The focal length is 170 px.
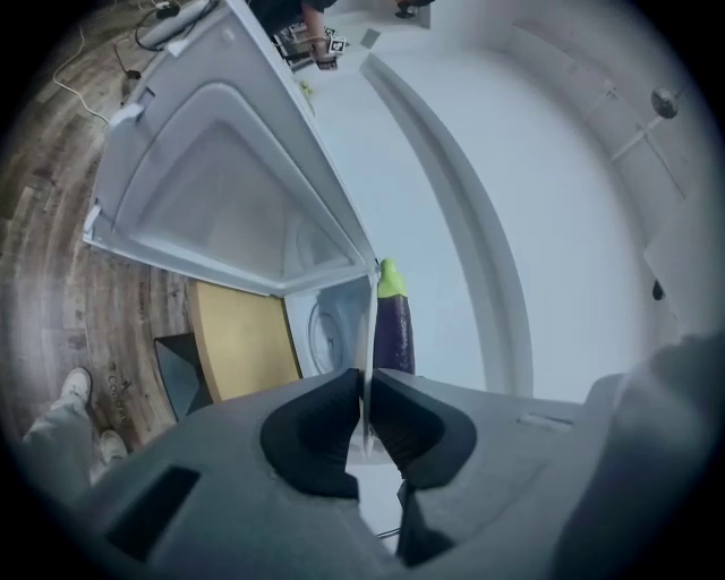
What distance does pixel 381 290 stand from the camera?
0.475 ft

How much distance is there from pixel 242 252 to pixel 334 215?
5.42 inches

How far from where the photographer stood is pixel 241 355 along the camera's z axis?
0.263 m

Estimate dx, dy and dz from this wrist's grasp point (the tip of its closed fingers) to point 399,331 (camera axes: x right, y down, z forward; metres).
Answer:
(0.020, -0.018, 0.026)

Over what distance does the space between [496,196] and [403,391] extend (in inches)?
33.95

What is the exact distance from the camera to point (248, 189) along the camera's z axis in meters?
0.119

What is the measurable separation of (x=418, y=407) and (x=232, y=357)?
0.321 meters

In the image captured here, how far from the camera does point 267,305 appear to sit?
35.1cm

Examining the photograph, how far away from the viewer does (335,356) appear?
50.8cm

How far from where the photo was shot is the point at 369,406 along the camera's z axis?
9.8 cm

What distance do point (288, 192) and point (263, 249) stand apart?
110 mm

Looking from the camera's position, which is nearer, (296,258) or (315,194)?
(315,194)

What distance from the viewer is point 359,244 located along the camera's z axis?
0.244 metres

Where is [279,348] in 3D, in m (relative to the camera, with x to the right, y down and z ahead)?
(-0.194, 0.138, 0.353)

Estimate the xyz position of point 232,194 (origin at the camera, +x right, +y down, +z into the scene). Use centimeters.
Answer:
(-11.6, -8.2, 11.7)

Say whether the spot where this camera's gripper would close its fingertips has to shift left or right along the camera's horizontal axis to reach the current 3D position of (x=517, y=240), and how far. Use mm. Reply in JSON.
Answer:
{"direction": "right", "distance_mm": 621}

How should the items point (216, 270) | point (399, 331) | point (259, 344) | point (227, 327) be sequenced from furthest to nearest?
1. point (259, 344)
2. point (227, 327)
3. point (216, 270)
4. point (399, 331)

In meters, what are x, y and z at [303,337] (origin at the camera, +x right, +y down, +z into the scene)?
(-0.155, 0.124, 0.405)

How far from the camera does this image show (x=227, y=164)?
0.292ft

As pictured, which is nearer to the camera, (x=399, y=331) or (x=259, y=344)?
(x=399, y=331)

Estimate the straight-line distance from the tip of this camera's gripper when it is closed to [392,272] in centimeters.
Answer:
7.9

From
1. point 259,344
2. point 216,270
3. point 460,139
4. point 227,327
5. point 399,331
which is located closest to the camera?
point 399,331

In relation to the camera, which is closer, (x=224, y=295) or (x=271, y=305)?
(x=224, y=295)

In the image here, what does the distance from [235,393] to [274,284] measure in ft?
0.714

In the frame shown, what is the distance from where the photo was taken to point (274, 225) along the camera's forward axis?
174mm

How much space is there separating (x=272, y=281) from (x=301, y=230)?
169 mm

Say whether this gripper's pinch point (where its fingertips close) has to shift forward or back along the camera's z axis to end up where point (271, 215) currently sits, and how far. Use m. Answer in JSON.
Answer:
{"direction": "forward", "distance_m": 0.048}
